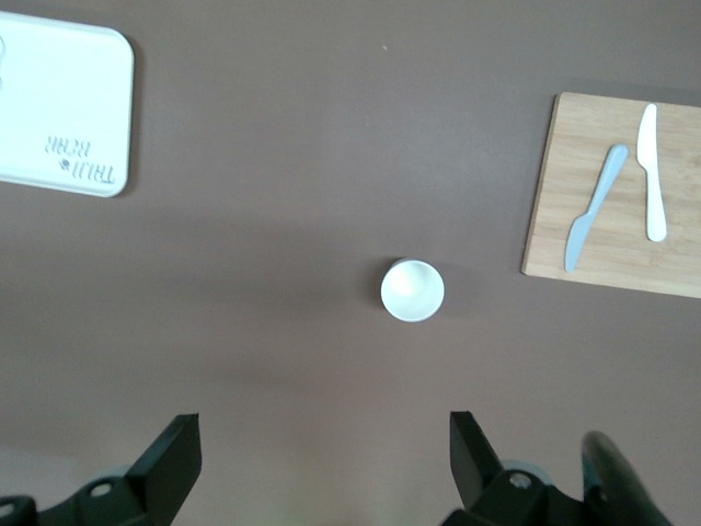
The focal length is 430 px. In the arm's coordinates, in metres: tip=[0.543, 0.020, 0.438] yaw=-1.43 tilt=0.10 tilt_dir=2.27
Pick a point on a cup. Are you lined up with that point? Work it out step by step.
Cup: pixel (412, 290)
Where the gripper would land: (368, 254)
Error right in the image ≈ 0.061 m
Error up in the image ≈ -0.049 m
Image right, in the arm's axes = (cos(yaw), sin(yaw)) = (cos(-1.43), sin(-1.43)) = (0.140, -0.990)
Image up, in the arm's axes = (-sin(yaw), cos(yaw)) = (0.990, 0.140)
Move = error right × image right + error up × image up = 0.061 × (0.140, -0.990) + (-0.049) × (0.990, 0.140) = (-0.040, -0.067) m
Goal = tip + move = (0.543, 0.020) + (-0.040, -0.067) = (0.503, -0.047) m
Distance to move = √((-0.040)² + (-0.067)²) = 0.078 m
Lined up (within 0.02 m)? 0.078 ≥ 0.02, so no
